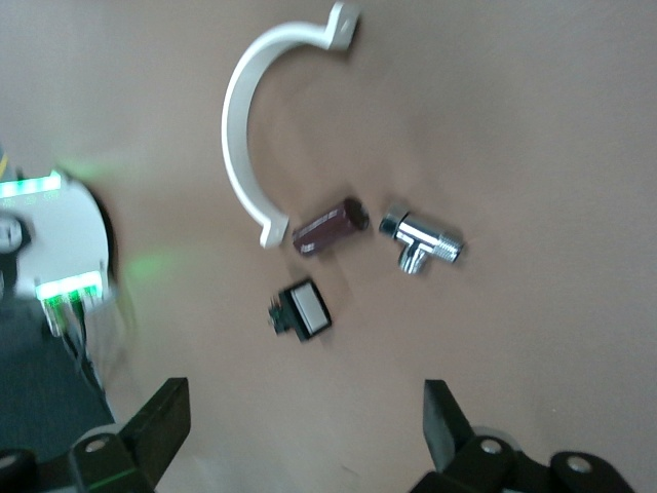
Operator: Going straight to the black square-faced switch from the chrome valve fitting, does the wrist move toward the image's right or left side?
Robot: left
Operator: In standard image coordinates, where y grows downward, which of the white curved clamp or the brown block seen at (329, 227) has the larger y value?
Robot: the brown block
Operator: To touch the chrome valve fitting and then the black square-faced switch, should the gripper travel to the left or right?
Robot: left
